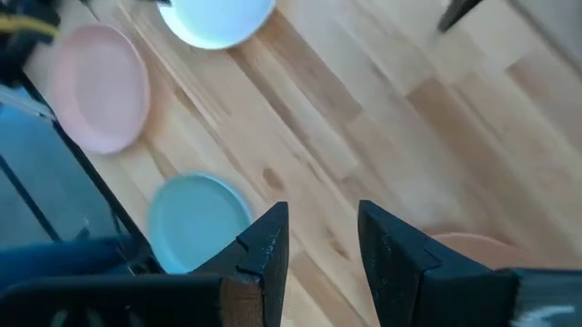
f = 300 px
Operator: Tell me how far into the scene the spot at <51, 215> sits, measured from the camera. I need it in centimeters.
Robot: 177.8cm
Operator: How far away does the salmon plate near <464, 240> sit from the point where this was shot, in centimeters?
Robot: 34.2cm
Operator: Work out how far the spot at <91, 41> is from the camera's viewpoint. I need it in centimeters.
Robot: 47.1cm
Operator: Give me the depth of the spot at <310, 29>. I need it in centimeters.
Robot: 36.5cm
